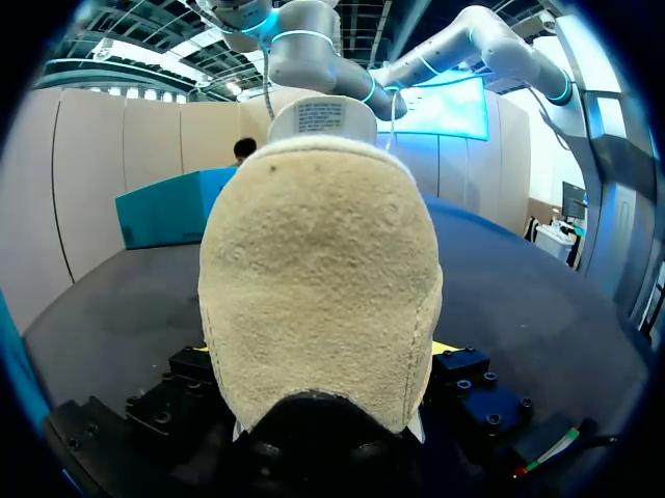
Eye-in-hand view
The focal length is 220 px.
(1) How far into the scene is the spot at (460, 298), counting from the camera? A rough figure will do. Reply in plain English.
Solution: Approximately 18 cm.
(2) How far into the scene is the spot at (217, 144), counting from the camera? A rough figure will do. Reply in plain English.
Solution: Approximately 214 cm.
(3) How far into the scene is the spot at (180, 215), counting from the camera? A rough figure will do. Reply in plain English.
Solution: Approximately 36 cm.
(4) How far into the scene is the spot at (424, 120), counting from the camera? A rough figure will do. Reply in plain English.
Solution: Approximately 151 cm.
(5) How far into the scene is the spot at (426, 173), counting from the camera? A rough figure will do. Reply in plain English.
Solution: Approximately 195 cm.
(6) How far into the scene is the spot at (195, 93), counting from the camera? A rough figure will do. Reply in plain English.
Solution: Approximately 313 cm.
